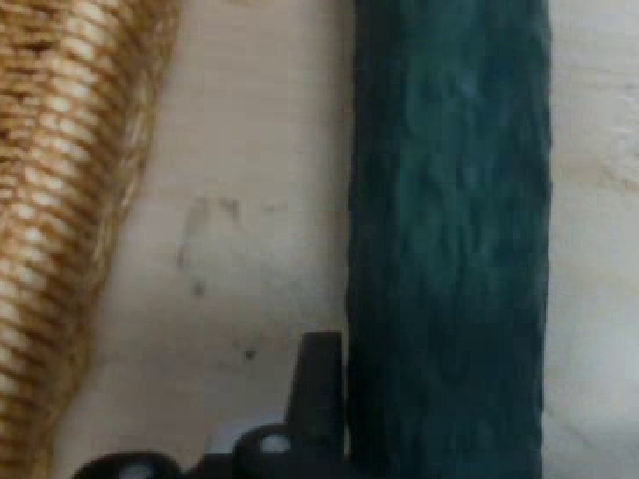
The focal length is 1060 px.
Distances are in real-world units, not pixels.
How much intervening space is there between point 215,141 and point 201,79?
0.047 feet

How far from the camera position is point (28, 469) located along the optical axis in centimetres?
16.6

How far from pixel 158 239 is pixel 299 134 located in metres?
0.036

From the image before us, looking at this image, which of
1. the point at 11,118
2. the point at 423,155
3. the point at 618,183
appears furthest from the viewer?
the point at 11,118

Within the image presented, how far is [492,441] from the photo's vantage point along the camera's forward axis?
164 millimetres

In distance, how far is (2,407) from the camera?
146 mm

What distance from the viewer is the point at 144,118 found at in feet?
0.716

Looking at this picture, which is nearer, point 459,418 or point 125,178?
point 459,418

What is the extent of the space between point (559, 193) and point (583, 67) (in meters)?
0.027

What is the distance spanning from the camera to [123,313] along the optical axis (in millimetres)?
219

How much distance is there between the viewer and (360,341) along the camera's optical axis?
0.573 feet

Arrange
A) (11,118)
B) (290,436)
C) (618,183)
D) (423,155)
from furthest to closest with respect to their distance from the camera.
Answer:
1. (11,118)
2. (618,183)
3. (423,155)
4. (290,436)

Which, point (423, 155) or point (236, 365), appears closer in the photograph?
point (423, 155)

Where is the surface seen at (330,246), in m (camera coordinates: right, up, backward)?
(0.002, -0.001, -0.216)

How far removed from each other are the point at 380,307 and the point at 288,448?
41 mm

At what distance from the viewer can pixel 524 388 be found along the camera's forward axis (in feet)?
0.546

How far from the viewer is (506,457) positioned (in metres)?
0.164

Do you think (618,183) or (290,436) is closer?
(290,436)

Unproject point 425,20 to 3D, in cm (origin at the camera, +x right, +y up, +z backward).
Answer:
(1.7, 3.5, -16.7)

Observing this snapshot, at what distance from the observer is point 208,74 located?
0.749 feet

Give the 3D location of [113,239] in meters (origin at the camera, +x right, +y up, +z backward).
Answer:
(-0.041, 0.000, -0.215)

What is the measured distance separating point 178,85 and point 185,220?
0.030m

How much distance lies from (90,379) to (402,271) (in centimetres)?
8.0
